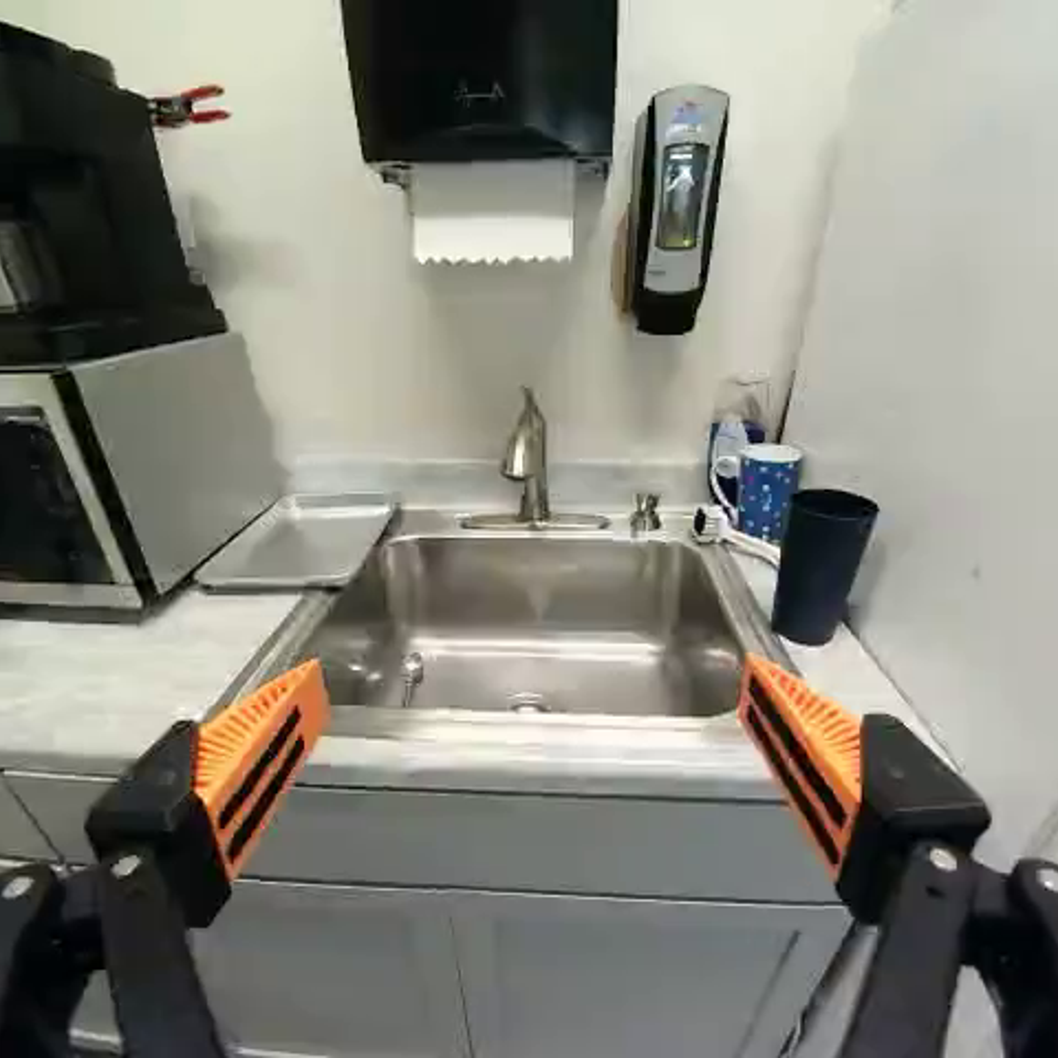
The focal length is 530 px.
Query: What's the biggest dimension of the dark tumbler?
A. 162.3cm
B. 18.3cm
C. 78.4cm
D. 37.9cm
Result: B.
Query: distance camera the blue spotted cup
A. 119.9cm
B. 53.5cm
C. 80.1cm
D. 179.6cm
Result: C.
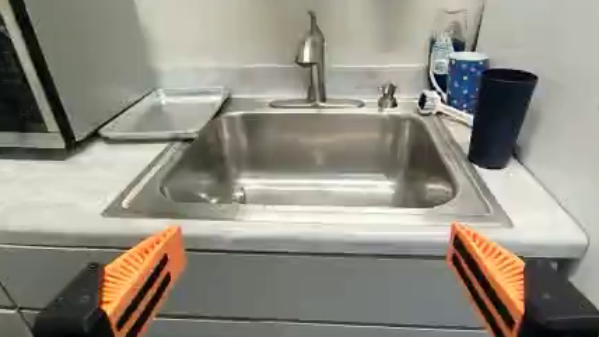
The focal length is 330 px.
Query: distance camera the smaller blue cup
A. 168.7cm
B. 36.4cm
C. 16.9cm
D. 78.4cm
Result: D.
